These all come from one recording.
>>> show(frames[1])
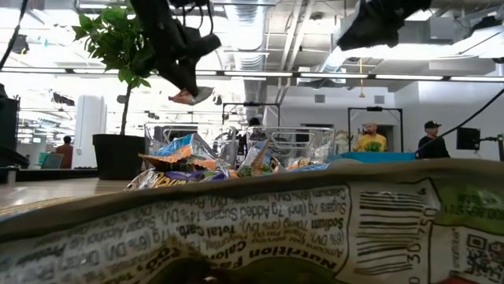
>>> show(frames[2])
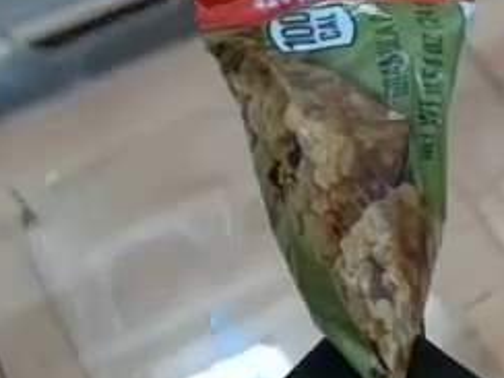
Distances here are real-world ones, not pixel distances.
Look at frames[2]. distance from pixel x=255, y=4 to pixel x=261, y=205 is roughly 214 mm
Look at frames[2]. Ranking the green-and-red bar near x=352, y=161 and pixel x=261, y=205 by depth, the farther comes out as pixel x=261, y=205.
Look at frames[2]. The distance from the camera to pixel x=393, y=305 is 85 mm.
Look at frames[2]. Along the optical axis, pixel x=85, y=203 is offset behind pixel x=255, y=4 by 214 mm.
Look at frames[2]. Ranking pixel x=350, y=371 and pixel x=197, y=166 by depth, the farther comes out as pixel x=197, y=166.
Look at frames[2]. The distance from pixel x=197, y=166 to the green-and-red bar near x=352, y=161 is 237 mm.
